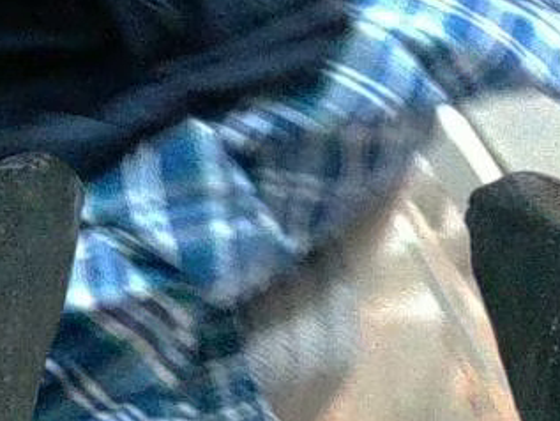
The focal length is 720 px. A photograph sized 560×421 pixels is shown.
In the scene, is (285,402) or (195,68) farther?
(285,402)

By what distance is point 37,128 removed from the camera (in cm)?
14.9

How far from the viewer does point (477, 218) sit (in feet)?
0.352

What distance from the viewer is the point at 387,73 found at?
166mm

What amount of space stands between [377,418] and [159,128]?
73.5 centimetres

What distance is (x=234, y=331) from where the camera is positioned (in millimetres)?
165

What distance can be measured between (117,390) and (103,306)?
22mm

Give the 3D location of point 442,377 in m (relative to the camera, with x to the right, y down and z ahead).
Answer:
(0.191, 0.196, 0.868)

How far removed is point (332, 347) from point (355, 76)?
74mm

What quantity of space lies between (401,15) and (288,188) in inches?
2.05

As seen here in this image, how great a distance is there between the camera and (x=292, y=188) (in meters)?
0.166

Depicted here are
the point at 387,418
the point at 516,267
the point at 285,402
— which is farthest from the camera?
the point at 387,418

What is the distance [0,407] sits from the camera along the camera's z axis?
7.2 cm

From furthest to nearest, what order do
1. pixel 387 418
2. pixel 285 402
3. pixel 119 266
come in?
1. pixel 387 418
2. pixel 285 402
3. pixel 119 266

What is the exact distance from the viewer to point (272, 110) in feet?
0.510

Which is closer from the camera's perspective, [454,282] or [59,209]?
[59,209]

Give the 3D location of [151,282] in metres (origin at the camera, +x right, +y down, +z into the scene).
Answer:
(-0.026, 0.014, 0.143)

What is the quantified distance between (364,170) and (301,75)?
0.034 meters

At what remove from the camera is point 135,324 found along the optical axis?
145mm

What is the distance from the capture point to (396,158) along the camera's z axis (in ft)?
0.611

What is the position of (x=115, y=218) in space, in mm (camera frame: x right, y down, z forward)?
(-34, 2, 144)

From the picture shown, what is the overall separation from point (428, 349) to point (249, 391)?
0.753 meters

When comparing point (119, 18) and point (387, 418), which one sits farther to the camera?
point (387, 418)
